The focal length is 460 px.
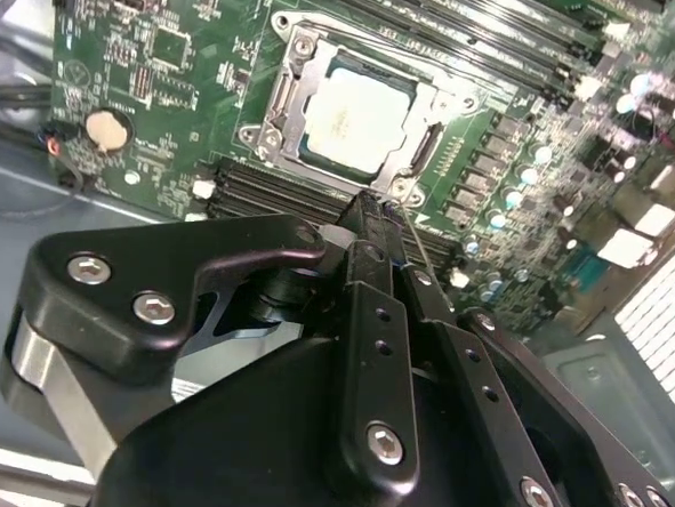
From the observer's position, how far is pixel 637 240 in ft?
0.73

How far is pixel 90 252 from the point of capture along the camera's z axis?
0.239 feet

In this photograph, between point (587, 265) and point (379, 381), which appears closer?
point (379, 381)

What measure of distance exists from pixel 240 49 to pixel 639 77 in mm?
180

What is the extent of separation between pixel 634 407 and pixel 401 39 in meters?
0.20

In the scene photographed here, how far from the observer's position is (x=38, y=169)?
0.24m

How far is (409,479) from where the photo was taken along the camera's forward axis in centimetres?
6.0

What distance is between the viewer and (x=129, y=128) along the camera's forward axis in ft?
0.73

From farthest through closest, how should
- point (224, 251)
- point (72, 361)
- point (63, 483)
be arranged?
point (63, 483) > point (224, 251) > point (72, 361)

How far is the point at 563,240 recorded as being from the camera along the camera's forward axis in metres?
0.25

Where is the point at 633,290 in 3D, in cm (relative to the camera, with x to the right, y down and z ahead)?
(15.3, 1.9, 23.1)

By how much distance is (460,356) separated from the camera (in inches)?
3.56

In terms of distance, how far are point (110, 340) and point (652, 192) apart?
0.25 meters

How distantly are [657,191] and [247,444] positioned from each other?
0.24m

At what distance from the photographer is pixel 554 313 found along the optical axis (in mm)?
258

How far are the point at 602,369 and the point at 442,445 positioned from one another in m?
0.18

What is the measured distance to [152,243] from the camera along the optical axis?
8.2 cm

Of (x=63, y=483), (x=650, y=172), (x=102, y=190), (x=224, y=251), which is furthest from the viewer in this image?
(x=102, y=190)

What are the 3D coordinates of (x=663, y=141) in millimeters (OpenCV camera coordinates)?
(161, -56, 220)

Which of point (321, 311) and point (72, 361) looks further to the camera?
point (321, 311)

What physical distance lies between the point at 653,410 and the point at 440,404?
0.565 feet

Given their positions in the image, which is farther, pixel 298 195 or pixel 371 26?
pixel 298 195

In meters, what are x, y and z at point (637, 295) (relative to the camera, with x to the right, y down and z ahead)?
(0.153, 0.021, 0.228)
